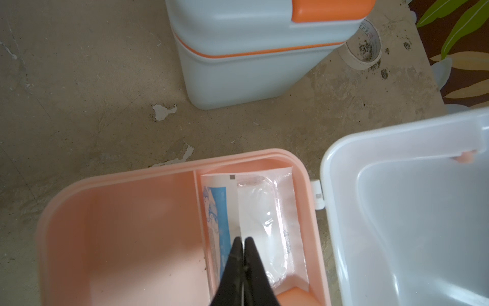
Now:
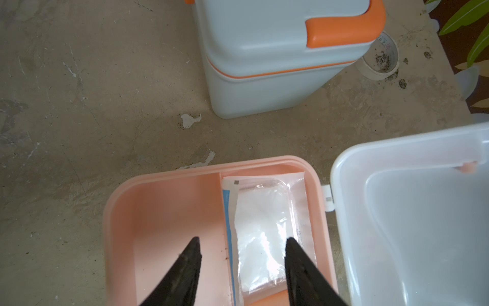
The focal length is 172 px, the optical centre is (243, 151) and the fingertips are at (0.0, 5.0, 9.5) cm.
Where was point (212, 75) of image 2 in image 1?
[183, 55]
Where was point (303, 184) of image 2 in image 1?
[291, 180]
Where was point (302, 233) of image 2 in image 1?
[290, 234]
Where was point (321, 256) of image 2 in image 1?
[311, 259]
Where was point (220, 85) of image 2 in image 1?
[193, 67]
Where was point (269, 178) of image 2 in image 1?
[253, 175]
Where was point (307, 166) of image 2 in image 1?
[294, 159]
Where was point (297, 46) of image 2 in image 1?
[282, 19]
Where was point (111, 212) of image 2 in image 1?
[48, 223]
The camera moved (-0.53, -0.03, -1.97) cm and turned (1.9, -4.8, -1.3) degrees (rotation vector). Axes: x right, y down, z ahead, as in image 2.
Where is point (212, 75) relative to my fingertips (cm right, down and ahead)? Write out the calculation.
Same point in image 1: (183, 55)
Lens distortion: small
With the camera's turn undone = (183, 55) rotated by (-1.9, 4.8, 1.3) degrees = (202, 63)
Shift in y = 63 - 75 = -12 px
Pixels from centre = 63 - 151 = -88 px
Depth = (focal length * move down - pixels from centre * move ahead) / shift = (172 * (-0.03) - (-88) * (-1.97)) / (-12) = (-5.16 - 173.36) / (-12) = -178.52 / (-12) = 14.9 cm
Right of the camera ~ -2.7 cm
Down from the camera ~ -6.1 cm
Offset = (right, down, depth) - fingertips = (-2.7, -6.1, 14.9) - (0.0, 5.0, 9.5) = (-2.7, -11.1, 5.4) cm
Between the fingers? no
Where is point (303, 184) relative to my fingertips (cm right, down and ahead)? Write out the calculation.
Same point in image 1: (291, 180)
Lens distortion: small
With the camera's turn undone = (291, 180) rotated by (-1.9, 4.8, 1.3) degrees = (307, 188)
Shift in x = 307 - 303 = 4 px, too small to triangulate
Depth by eye ~ 14.4 cm
Right of the camera ~ 5.1 cm
Down from the camera ~ 2.6 cm
Offset = (right, down, depth) - fingertips = (5.1, 2.6, 14.4) - (0.0, 5.0, 9.5) = (5.1, -2.4, 4.9) cm
Between the fingers? no
